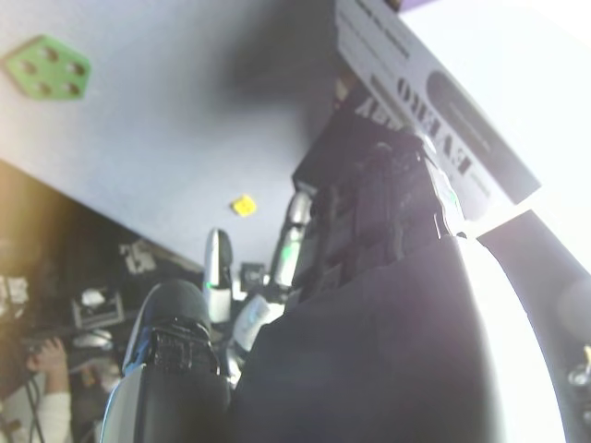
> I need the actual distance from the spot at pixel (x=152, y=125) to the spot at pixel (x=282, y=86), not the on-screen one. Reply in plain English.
Somewhere around 13.4 centimeters.
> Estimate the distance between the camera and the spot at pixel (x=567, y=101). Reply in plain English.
18.6 centimeters.
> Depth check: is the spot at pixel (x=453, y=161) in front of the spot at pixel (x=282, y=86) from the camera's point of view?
Yes
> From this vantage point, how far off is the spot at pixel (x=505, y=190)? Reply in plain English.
19.4 centimeters.
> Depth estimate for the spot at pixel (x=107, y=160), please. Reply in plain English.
29.2 centimeters or so.
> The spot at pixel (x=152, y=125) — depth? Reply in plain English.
Its depth is about 28.6 centimeters.
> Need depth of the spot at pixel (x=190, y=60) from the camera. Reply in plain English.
25.5 centimeters from the camera.
